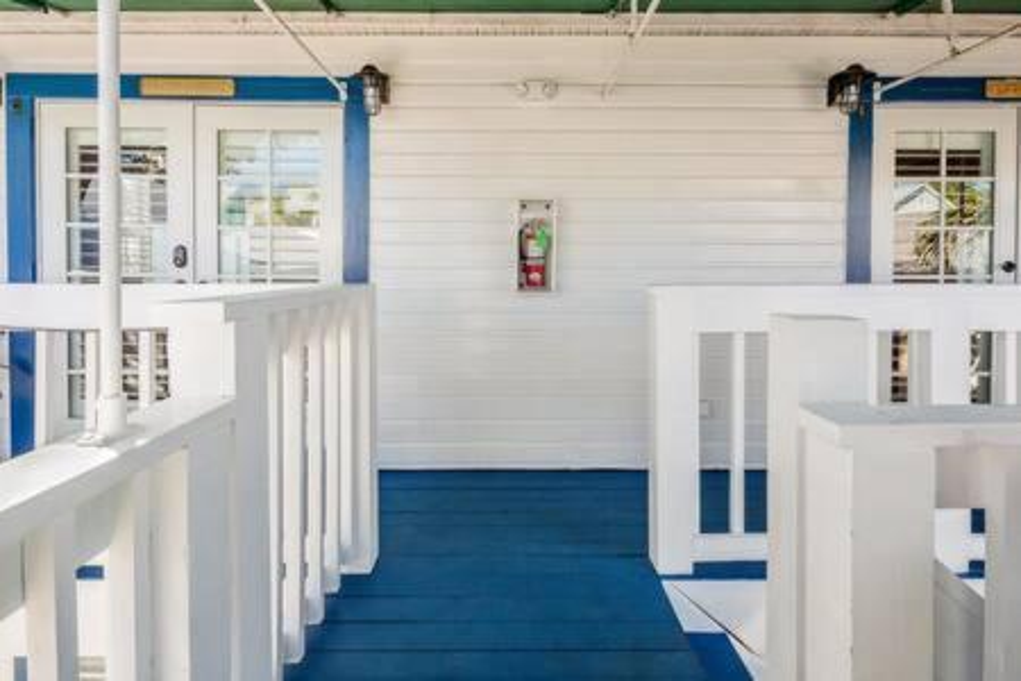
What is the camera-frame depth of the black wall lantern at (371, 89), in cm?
522.7
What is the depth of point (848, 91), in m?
5.266
